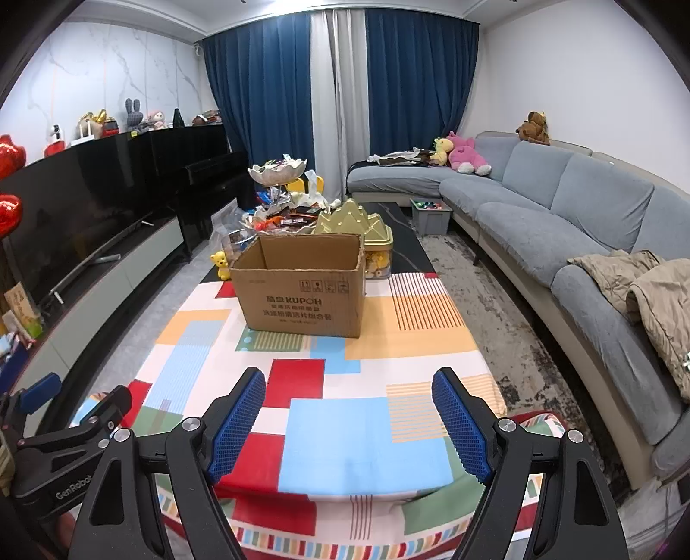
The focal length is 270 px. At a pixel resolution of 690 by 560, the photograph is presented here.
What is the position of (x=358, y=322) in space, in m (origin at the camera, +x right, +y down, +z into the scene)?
(0.018, 0.046, 0.475)

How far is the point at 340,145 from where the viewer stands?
244.5 centimetres

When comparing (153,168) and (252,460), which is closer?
(252,460)

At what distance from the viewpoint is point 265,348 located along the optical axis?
486 mm

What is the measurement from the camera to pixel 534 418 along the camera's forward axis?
0.30 meters

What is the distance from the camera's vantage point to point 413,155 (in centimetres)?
215.7

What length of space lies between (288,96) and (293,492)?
299.6 centimetres

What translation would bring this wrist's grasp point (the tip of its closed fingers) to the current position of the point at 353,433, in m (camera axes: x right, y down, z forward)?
(0.005, 0.156, 0.210)

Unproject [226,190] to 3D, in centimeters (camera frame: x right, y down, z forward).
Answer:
(-104.4, -91.2, 197.6)

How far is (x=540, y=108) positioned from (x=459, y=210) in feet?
4.35

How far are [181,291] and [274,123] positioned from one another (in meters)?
1.95

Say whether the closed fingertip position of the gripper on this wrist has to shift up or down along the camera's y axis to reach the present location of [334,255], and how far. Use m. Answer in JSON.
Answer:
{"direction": "up", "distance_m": 0.124}

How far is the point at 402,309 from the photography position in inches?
22.33

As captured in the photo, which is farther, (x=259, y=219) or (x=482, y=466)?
(x=259, y=219)

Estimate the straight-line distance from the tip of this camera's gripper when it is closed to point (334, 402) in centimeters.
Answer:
28.6

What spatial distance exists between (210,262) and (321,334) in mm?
1632

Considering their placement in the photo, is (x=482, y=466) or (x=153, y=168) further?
(x=153, y=168)

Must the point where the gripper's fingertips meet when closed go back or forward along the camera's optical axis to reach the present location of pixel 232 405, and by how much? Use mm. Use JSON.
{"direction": "back", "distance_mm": 43}

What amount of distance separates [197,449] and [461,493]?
1.048ft

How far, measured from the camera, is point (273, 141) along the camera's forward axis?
2361mm

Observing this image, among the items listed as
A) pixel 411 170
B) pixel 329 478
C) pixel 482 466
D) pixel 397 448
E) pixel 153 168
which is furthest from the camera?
pixel 411 170

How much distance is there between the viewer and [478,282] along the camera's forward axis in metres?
1.35

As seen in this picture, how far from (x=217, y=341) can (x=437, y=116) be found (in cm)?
295.8

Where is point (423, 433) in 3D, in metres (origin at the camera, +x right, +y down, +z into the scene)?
(0.105, 0.193, 0.330)

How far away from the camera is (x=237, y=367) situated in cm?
44.7

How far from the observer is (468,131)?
237.1 centimetres

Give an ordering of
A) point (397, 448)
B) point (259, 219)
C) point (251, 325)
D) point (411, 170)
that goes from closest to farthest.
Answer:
point (397, 448) < point (251, 325) < point (259, 219) < point (411, 170)
